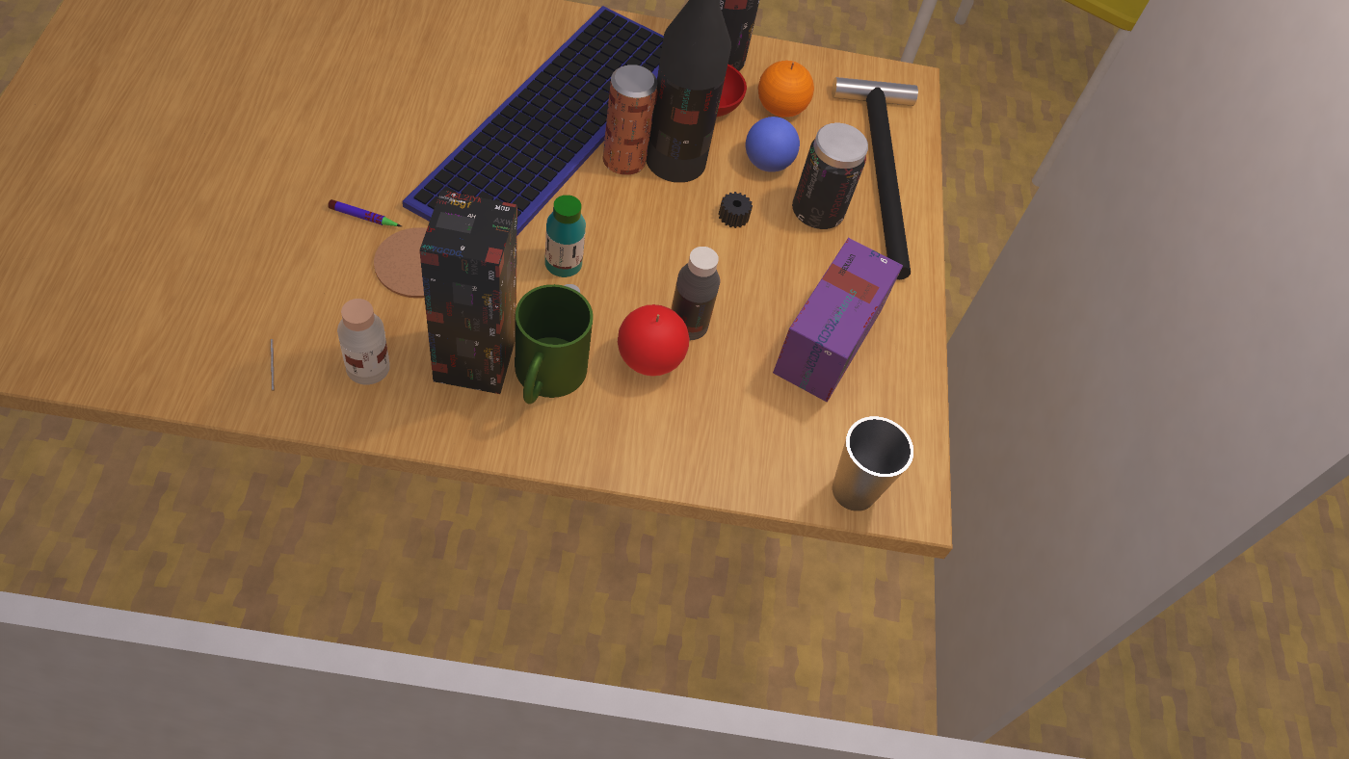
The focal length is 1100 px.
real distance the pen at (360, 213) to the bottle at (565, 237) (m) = 0.25
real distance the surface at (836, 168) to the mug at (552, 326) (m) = 0.37
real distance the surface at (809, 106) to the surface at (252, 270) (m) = 0.73
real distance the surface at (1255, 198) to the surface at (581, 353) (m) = 0.68
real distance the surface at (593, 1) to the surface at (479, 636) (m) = 1.56
